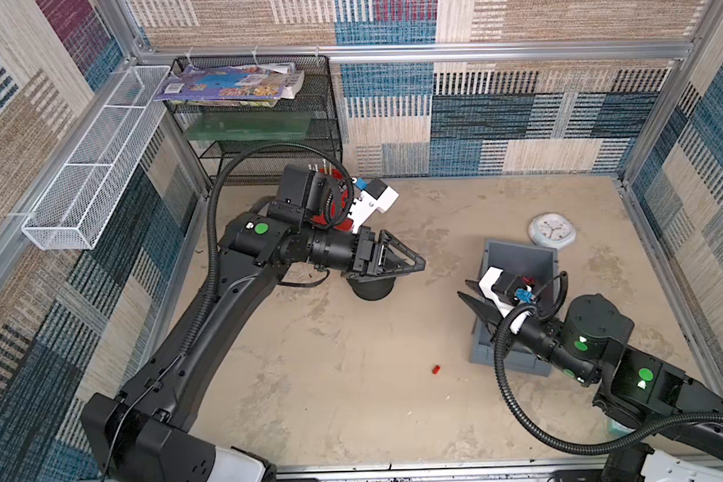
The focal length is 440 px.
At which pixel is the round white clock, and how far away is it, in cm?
(557, 230), 108.6 cm
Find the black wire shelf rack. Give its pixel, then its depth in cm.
(229, 117), 105.0 cm
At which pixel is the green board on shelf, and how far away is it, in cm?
(221, 126), 100.0 cm
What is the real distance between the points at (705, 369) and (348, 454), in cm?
74.5
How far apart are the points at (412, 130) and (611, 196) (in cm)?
57.3
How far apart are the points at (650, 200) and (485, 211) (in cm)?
44.3
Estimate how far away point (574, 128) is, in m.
1.16
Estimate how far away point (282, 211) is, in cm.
57.0
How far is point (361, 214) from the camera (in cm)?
63.6
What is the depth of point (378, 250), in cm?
58.3
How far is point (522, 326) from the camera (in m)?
0.59
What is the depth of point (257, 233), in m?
0.51
